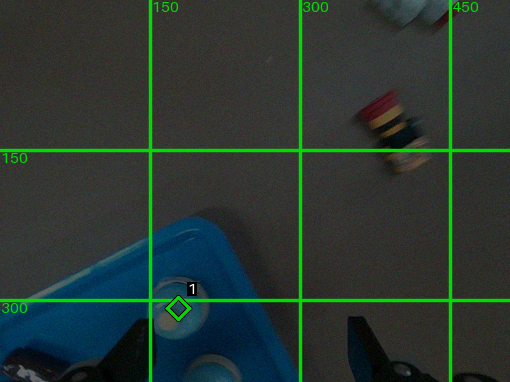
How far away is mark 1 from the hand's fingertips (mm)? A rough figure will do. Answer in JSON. {"result_mm": 192}
